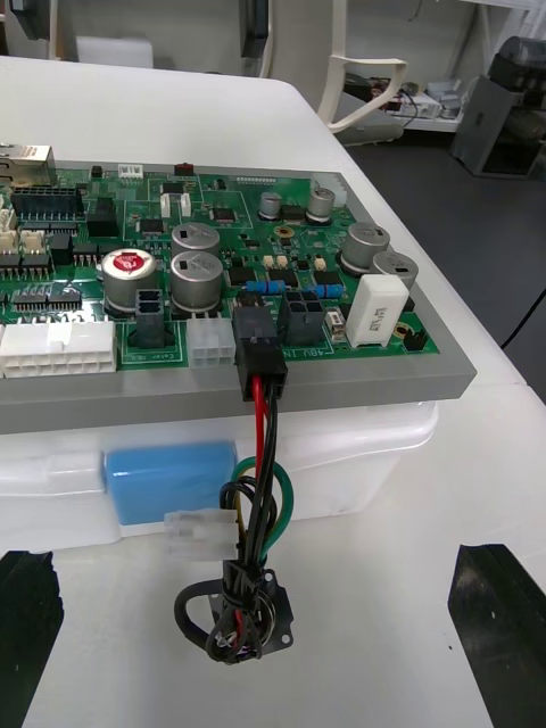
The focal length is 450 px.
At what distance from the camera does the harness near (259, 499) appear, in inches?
around 5.1 in
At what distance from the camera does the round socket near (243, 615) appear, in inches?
around 6.2 in
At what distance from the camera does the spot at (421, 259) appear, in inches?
around 20.6 in
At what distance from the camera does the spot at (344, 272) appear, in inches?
around 7.5 in
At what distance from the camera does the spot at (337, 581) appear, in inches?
around 9.9 in
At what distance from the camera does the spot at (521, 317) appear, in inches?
around 75.7 in
